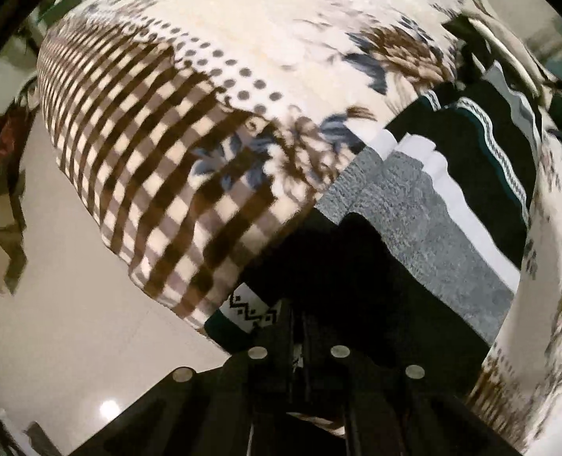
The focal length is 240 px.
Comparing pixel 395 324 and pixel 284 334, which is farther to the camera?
pixel 395 324

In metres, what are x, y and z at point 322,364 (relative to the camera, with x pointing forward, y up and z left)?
(0.069, -0.045, -0.013)

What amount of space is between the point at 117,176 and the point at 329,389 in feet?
0.56

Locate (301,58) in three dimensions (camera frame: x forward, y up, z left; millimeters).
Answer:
(165, 143, -15)

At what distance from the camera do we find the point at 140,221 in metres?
0.14

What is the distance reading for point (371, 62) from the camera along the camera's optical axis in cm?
17.6

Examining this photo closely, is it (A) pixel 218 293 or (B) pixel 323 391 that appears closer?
(B) pixel 323 391

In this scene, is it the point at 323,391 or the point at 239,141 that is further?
the point at 239,141

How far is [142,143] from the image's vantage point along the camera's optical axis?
0.455ft

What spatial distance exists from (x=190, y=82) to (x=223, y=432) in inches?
7.90

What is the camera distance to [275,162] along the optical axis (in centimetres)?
14.5

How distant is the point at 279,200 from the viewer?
14.1 cm

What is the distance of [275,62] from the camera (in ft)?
0.53

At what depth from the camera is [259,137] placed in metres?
0.15

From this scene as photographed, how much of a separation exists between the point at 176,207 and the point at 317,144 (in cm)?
9.8

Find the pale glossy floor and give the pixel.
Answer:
(68, 288)

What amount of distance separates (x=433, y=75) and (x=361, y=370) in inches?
11.33

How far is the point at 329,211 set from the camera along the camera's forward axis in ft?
0.47

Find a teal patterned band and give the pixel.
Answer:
(430, 194)
